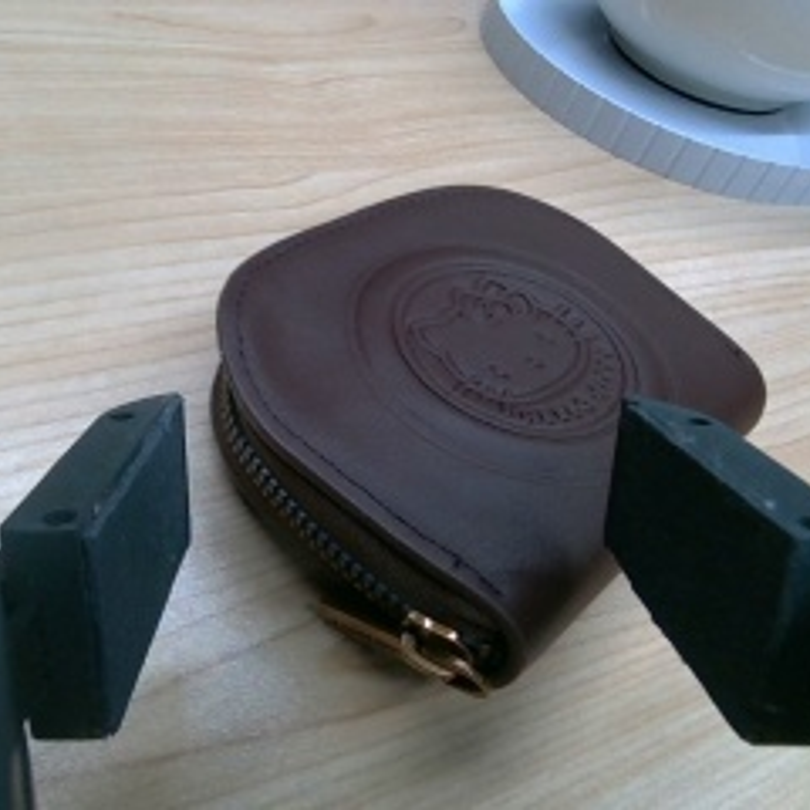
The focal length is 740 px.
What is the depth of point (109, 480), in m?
0.077
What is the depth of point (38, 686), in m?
0.071
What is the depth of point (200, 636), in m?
0.124
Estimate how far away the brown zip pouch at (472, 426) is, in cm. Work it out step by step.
Actual span ≈ 8.2 cm
Opposite edges: (277, 244), (605, 550)
Span in the image = √((605 − 277)² + (550 − 244)²) = 449 px
Distance = focal length × actual span / span in the image = 740 × 8.2 / 449 = 13.5 cm
